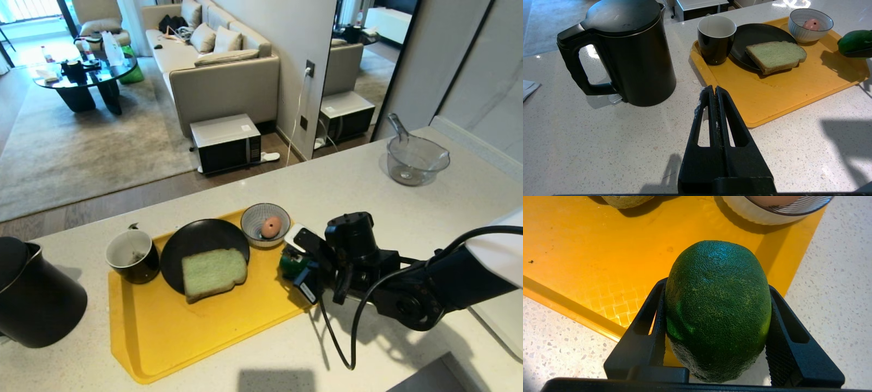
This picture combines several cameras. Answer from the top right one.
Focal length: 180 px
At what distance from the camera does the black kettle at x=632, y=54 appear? ~11.3 in
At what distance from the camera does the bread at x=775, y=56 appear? ~17.7 in
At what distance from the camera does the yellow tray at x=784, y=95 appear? ~16.6 in
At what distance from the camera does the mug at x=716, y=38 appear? ~15.2 in
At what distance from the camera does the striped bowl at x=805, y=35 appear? ~19.3 in
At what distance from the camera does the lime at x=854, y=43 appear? ~16.5 in
